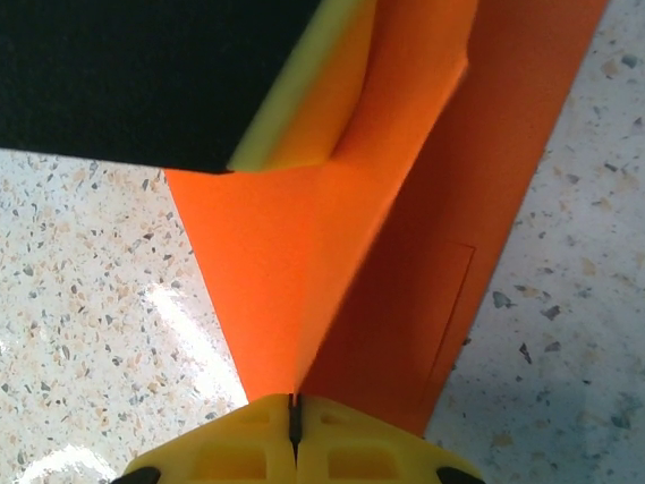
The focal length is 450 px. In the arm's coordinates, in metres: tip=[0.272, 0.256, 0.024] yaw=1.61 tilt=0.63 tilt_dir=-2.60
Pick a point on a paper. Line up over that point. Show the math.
Paper: at (289, 263)
Spot straight below the gripper: (319, 401)
Error right in the picture: about -0.007 m
Error up in the picture: about 0.034 m
Picture right, in the arm's axes = (cos(yaw), sin(yaw)) = (cos(1.61), sin(1.61)) = (-0.039, 0.999)
Picture up, in the arm's axes = (-sin(yaw), cos(yaw)) = (-0.999, -0.039)
Move = error right * picture right + error up * picture up = -0.007 * (-0.039, 0.999) + 0.034 * (-0.999, -0.039) = (-0.034, -0.008) m
New position = tip + move = (0.272, 0.256) + (-0.034, -0.008) = (0.238, 0.248) m
Distance to move = sqrt((-0.034)^2 + (-0.008)^2) = 0.035 m
Lined up before moving (within 0.02 m)? 0.035 >= 0.02, so no
